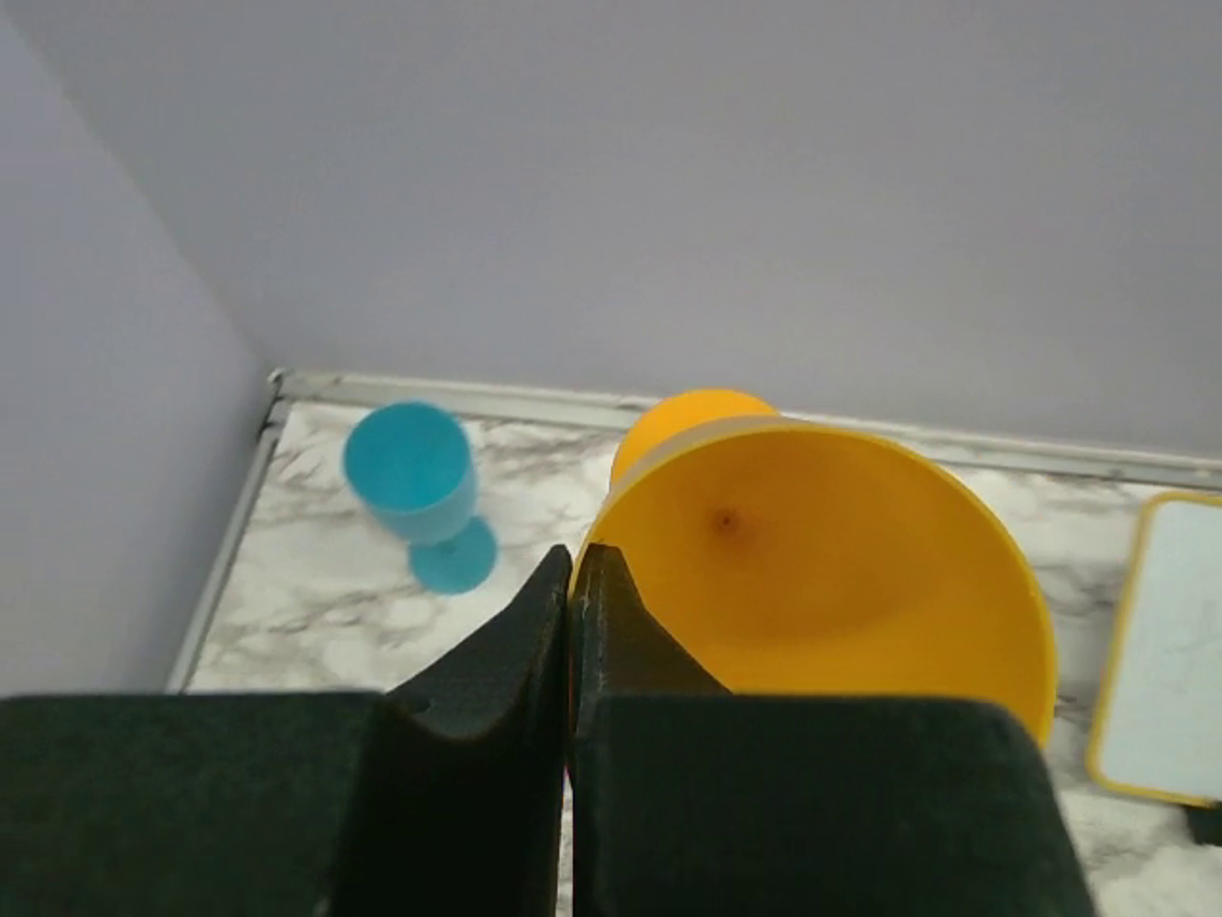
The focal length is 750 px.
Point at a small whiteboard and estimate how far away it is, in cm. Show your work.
Position in the image: (1156, 740)
Edge pixels: (1155, 501), (1155, 797)
Size in pixels = 797 - 501 = 296 px
Real size ~ 20.6 cm
Depth = focal length * real size / size in pixels = 750 * 20.6 / 296 = 52.2 cm
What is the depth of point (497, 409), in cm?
69.6
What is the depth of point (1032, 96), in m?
0.406
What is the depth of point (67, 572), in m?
0.496
